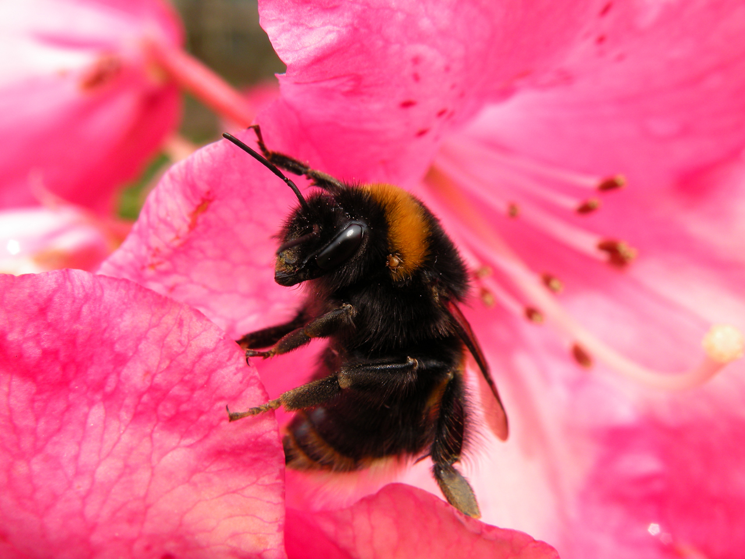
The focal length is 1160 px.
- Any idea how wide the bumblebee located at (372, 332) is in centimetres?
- approximately 1.0 cm
